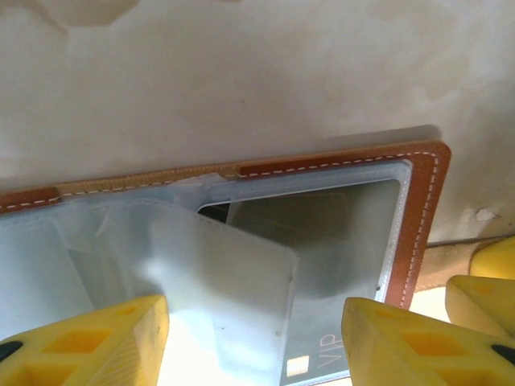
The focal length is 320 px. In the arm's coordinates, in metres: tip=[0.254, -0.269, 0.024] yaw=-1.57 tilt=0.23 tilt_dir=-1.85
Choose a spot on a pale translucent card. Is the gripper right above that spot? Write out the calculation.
Pale translucent card: pixel (233, 281)
Going straight down, the gripper lands at: (253, 306)
Offset right in the picture ≈ -0.005 m
Offset up in the picture ≈ 0.010 m
Picture right, in the arm's axes = (cos(yaw), sin(yaw)) = (cos(-1.57), sin(-1.57)) = (0.001, -1.000)
Picture up, in the arm's axes = (-sin(yaw), cos(yaw)) = (1.000, 0.001)
Move = offset right × picture right + offset up × picture up = -0.005 × (0.001, -1.000) + 0.010 × (1.000, 0.001) = (0.010, 0.005) m
Goal = tip + move = (0.254, -0.269) + (0.010, 0.005) = (0.264, -0.264) m
Length of the move = √(0.010² + 0.005²) = 0.011 m
Lined up (within 0.02 m)? 0.011 < 0.02, so yes
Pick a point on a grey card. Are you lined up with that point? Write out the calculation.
Grey card: pixel (322, 363)
Going straight down, the gripper lands at: (253, 306)
Offset right in the picture ≈ 0.027 m
Offset up in the picture ≈ -0.037 m
Picture right, in the arm's axes = (cos(yaw), sin(yaw)) = (cos(-1.57), sin(-1.57)) = (0.001, -1.000)
Picture up, in the arm's axes = (-sin(yaw), cos(yaw)) = (1.000, 0.001)
Move = offset right × picture right + offset up × picture up = 0.027 × (0.001, -1.000) + (-0.037) × (1.000, 0.001) = (-0.037, -0.027) m
Goal = tip + move = (0.254, -0.269) + (-0.037, -0.027) = (0.217, -0.296) m
Length of the move = √((-0.037)² + (-0.027)²) = 0.046 m
Lined up (within 0.02 m)? 0.046 ≥ 0.02, so no
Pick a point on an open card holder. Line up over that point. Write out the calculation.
Open card holder: pixel (420, 217)
Going straight down, the gripper lands at: (253, 306)
Offset right in the picture ≈ 0.053 m
Offset up in the picture ≈ 0.023 m
Picture right, in the arm's axes = (cos(yaw), sin(yaw)) = (cos(-1.57), sin(-1.57)) = (0.001, -1.000)
Picture up, in the arm's axes = (-sin(yaw), cos(yaw)) = (1.000, 0.001)
Move = offset right × picture right + offset up × picture up = 0.053 × (0.001, -1.000) + 0.023 × (1.000, 0.001) = (0.023, -0.053) m
Goal = tip + move = (0.254, -0.269) + (0.023, -0.053) = (0.277, -0.322) m
Length of the move = √(0.023² + (-0.053)²) = 0.058 m
Lined up before the move (within 0.02 m)? 0.058 ≥ 0.02, so no
